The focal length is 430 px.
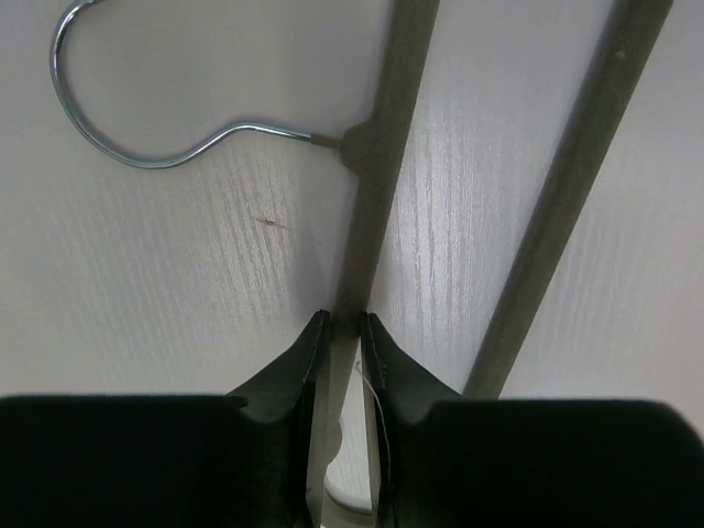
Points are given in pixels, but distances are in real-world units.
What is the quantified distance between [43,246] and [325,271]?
95 mm

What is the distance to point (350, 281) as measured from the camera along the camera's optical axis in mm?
151

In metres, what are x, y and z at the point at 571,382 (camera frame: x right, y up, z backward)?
(0.089, -0.047, -0.174)

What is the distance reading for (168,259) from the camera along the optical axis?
146 mm

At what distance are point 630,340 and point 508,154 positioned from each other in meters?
0.093

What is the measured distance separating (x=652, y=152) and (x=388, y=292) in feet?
0.315

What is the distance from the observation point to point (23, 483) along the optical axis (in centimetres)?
3.0

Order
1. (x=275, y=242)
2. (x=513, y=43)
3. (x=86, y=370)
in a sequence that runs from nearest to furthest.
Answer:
1. (x=513, y=43)
2. (x=275, y=242)
3. (x=86, y=370)

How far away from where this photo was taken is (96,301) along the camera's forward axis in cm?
15.2

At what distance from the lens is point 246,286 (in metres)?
0.151

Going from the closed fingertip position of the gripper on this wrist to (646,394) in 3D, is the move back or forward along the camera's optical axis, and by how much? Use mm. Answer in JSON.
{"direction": "forward", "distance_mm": 29}

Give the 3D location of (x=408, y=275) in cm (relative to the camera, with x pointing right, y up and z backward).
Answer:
(1.9, -0.3, -15.1)

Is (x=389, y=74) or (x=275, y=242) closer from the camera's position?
(x=389, y=74)

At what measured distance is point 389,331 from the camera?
0.528ft

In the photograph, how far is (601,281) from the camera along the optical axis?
0.154 m

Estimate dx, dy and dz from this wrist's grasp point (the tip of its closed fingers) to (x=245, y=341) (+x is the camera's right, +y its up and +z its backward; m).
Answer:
(-0.039, -0.008, -0.012)

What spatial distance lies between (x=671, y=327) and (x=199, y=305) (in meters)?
0.179

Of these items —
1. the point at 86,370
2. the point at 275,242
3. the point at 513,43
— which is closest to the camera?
the point at 513,43

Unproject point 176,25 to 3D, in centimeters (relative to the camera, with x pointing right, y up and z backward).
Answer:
(-4.9, 6.6, -11.6)

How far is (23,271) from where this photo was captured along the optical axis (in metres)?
0.147

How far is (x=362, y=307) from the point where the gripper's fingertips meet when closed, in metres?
0.010

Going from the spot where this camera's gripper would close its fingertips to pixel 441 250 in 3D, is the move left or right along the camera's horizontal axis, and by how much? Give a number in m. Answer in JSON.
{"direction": "right", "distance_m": 0.032}

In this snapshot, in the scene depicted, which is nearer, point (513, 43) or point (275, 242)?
point (513, 43)

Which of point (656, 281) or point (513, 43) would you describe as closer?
point (513, 43)

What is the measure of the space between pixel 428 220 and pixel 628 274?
0.078 meters

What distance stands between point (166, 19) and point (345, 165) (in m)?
0.063

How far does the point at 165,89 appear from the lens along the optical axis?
12.3 centimetres
